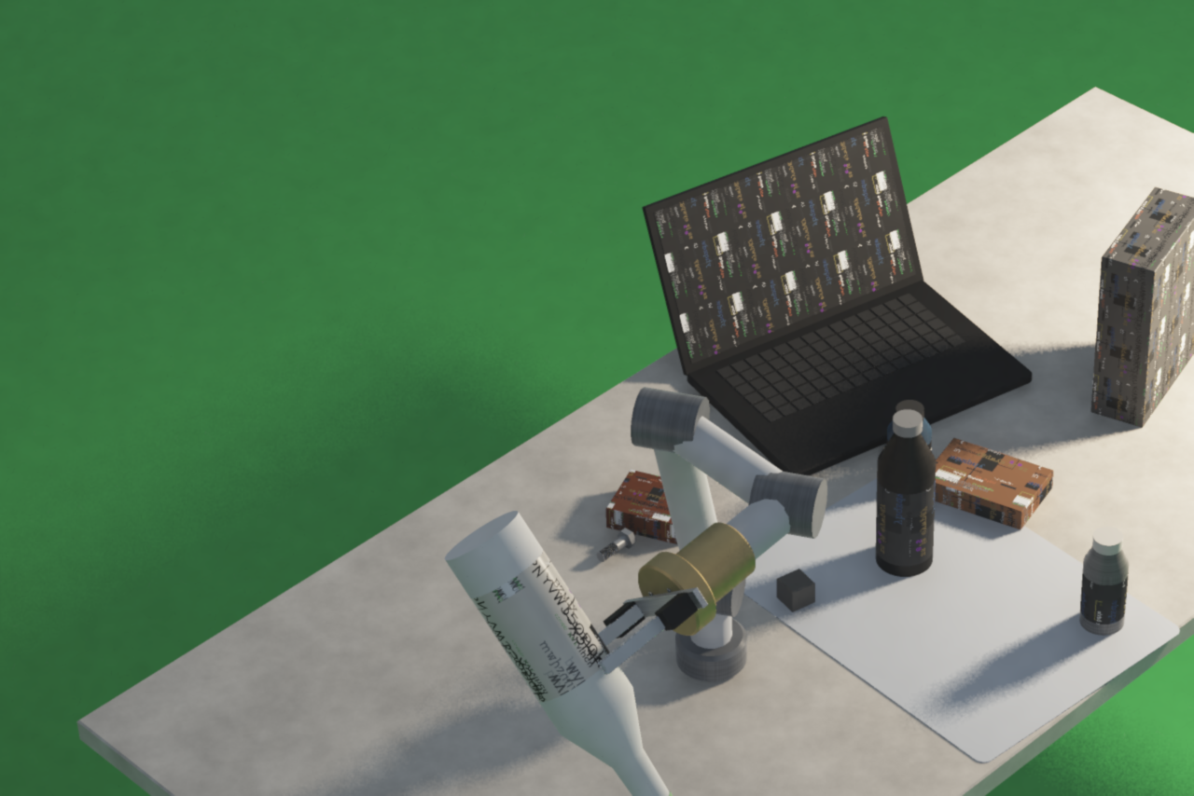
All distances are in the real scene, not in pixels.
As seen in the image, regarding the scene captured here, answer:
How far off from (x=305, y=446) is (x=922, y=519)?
1.910 meters

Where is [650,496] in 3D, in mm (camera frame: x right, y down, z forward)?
(57, 105, 3665)

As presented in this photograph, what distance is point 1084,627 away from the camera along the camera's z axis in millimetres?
3513

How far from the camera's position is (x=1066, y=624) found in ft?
11.548

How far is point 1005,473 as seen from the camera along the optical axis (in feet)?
12.053

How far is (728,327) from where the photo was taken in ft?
12.699

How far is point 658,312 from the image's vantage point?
18.117ft

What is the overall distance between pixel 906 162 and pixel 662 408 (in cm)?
275.7

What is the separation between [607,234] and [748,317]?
1.833 metres

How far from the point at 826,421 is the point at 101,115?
2.577 meters

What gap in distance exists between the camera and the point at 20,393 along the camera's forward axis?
541.5 cm

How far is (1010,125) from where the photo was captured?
19.391 feet

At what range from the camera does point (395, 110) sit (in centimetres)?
601.7

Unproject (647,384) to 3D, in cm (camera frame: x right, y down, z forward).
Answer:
(5.7, -1.5, 386.3)

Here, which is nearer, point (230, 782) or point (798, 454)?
point (230, 782)

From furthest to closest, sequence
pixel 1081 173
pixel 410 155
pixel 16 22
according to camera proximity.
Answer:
pixel 16 22, pixel 410 155, pixel 1081 173

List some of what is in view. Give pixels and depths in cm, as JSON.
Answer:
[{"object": "bolt", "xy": [617, 544], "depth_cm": 362.5}, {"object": "block", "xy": [796, 590], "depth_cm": 353.4}]

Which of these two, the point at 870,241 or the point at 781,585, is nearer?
the point at 781,585
